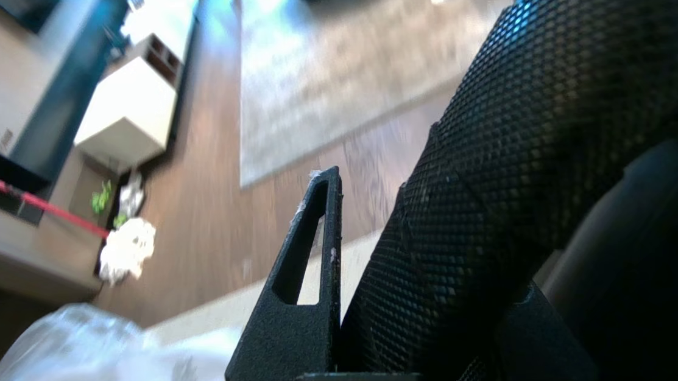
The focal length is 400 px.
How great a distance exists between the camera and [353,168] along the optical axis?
5.785 ft

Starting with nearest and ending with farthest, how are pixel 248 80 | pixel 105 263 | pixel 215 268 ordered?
pixel 215 268 < pixel 105 263 < pixel 248 80

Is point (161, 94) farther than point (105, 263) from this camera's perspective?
Yes

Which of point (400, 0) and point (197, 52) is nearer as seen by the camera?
point (400, 0)

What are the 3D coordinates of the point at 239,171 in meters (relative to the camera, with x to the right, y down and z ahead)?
(-0.546, -0.101, 2.178)

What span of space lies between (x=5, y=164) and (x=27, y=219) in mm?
307

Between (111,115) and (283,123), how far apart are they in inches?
43.07

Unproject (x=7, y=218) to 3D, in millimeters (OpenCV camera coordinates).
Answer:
(-1646, 142, 1990)

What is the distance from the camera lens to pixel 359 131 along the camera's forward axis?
1.881 metres

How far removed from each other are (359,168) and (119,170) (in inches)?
69.92

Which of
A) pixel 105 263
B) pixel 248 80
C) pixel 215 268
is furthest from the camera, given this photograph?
pixel 248 80

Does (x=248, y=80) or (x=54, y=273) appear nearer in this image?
(x=54, y=273)

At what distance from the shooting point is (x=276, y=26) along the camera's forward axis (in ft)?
9.674

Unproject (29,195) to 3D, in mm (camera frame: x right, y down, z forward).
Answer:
(-1640, 26, 2123)

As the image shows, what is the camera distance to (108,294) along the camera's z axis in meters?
2.185

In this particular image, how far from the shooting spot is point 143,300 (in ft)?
6.592

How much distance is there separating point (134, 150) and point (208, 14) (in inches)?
75.10

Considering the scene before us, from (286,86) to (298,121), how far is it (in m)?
0.381

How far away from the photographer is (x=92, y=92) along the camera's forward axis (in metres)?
2.803

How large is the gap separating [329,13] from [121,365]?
259.5 centimetres

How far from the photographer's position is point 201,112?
278.2cm

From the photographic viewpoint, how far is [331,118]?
202.9 centimetres

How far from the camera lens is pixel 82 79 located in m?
2.773
